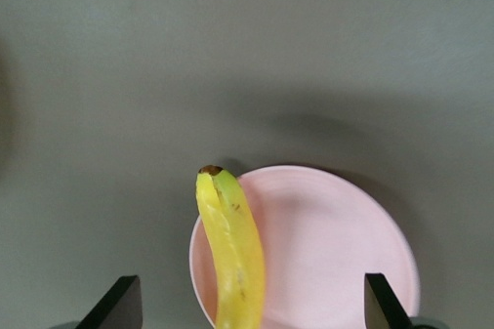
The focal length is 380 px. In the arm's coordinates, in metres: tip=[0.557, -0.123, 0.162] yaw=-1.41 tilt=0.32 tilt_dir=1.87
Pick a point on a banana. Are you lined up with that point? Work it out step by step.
Banana: pixel (231, 277)
Spot straight below the gripper: (323, 185)
Gap right in the image ≈ -0.064 m
Gap up in the image ≈ -0.069 m
Image right, in the arm's axes = (cos(yaw), sin(yaw)) = (cos(-1.41), sin(-1.41)) = (0.160, -0.987)
Image up, in the arm's axes = (-sin(yaw), cos(yaw)) = (0.987, 0.160)
Move = gap right * image right + gap up * image up = -0.064 * (0.160, -0.987) + (-0.069) * (0.987, 0.160) = (-0.078, 0.052) m
Goal = tip + move = (0.557, -0.123) + (-0.078, 0.052) = (0.479, -0.071) m
Distance to move = sqrt((-0.078)^2 + 0.052^2) = 0.094 m
Lined up (within 0.02 m)? 0.094 >= 0.02, so no
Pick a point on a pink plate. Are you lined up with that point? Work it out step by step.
Pink plate: pixel (345, 268)
Spot straight below the gripper: (323, 185)
Gap right in the image ≈ 0.020 m
Gap up in the image ≈ -0.073 m
Image right, in the arm's axes = (cos(yaw), sin(yaw)) = (cos(-1.41), sin(-1.41)) = (0.160, -0.987)
Image up, in the arm's axes = (-sin(yaw), cos(yaw)) = (0.987, 0.160)
Move = gap right * image right + gap up * image up = 0.020 * (0.160, -0.987) + (-0.073) * (0.987, 0.160) = (-0.069, -0.031) m
Goal = tip + move = (0.557, -0.123) + (-0.069, -0.031) = (0.488, -0.154) m
Distance to move = sqrt((-0.069)^2 + (-0.031)^2) = 0.076 m
Lined up (within 0.02 m)? 0.076 >= 0.02, so no
